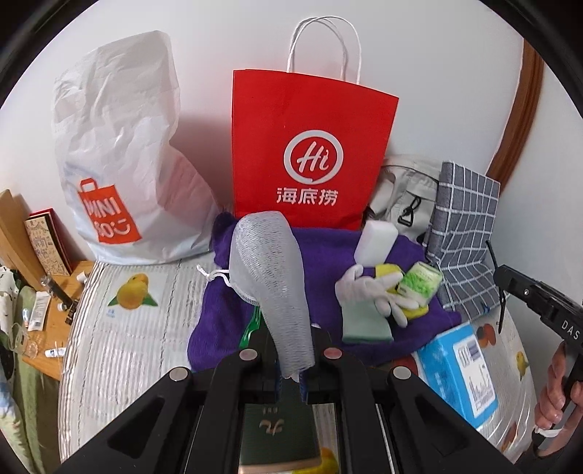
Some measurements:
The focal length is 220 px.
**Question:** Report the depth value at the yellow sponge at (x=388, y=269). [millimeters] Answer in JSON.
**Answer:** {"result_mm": 338}

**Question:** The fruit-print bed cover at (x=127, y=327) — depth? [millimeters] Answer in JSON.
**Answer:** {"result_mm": 241}

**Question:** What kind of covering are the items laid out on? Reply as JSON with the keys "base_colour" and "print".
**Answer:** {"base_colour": "white", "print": "stripes and fruit"}

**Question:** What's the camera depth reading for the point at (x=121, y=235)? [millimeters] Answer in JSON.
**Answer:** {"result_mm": 236}

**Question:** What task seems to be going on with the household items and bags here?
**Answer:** The gripper seems to be handling or sorting household items near the shopping bags.

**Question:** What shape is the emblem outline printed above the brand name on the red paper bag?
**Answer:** The emblem outline is a circle.

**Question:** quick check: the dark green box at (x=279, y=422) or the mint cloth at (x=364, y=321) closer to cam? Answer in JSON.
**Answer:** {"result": "dark green box"}

